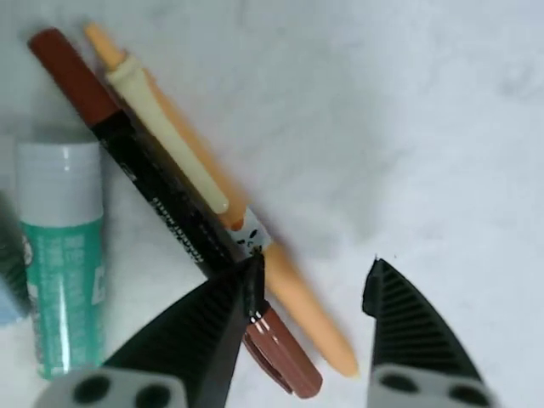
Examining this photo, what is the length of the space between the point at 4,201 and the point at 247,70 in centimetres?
8.7

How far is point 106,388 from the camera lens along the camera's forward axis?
72mm

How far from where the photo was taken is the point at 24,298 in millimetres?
121

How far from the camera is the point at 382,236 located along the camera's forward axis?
142mm

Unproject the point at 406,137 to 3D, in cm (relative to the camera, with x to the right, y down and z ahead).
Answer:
(4.2, -2.3, 13.0)

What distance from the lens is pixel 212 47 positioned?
0.375 feet

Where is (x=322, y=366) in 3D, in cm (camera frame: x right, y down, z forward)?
(1.7, 6.7, 15.9)

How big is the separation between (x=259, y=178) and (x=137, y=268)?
2.12 inches

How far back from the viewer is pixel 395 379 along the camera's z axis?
7.8cm

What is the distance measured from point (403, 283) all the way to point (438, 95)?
63 millimetres

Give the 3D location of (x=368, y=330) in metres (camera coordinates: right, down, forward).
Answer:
(0.035, 0.051, 0.156)

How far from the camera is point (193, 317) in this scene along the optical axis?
98 millimetres

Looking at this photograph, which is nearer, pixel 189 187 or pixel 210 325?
pixel 210 325

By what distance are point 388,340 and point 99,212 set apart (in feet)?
0.298

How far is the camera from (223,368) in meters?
0.097

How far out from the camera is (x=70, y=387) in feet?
0.235

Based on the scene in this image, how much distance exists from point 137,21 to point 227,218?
0.209ft

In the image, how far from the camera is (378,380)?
7.7cm

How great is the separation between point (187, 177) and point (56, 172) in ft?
0.121

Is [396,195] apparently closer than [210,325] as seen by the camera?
No
